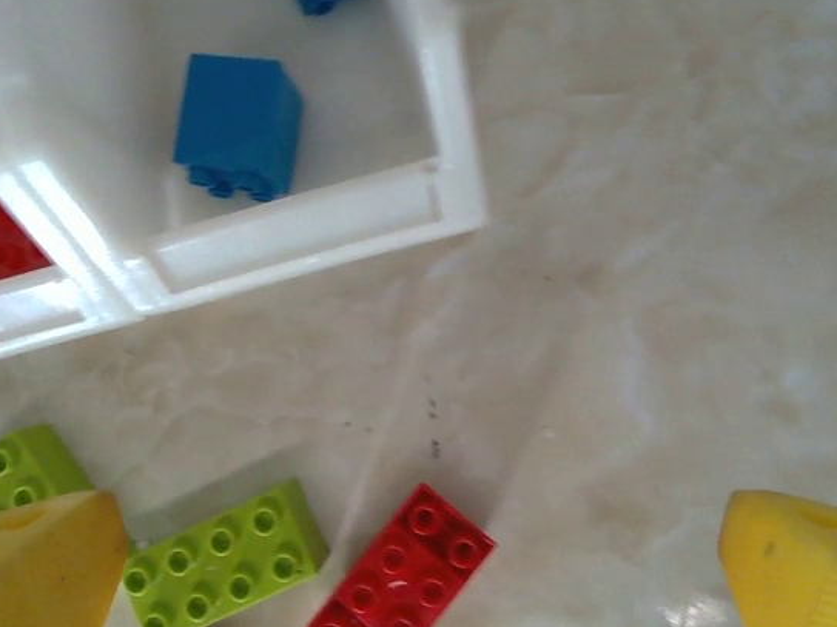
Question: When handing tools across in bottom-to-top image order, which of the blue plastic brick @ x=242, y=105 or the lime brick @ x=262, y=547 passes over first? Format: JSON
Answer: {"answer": "the lime brick"}

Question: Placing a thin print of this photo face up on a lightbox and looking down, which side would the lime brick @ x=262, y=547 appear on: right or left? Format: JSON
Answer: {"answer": "left"}

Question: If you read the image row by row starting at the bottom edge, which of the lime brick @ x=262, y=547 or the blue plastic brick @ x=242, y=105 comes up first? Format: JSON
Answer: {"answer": "the lime brick"}

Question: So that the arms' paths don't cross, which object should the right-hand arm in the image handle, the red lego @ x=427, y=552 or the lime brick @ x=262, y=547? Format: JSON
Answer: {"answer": "the red lego"}

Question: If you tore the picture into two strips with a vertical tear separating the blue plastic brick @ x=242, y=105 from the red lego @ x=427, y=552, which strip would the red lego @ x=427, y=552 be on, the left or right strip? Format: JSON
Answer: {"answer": "right"}

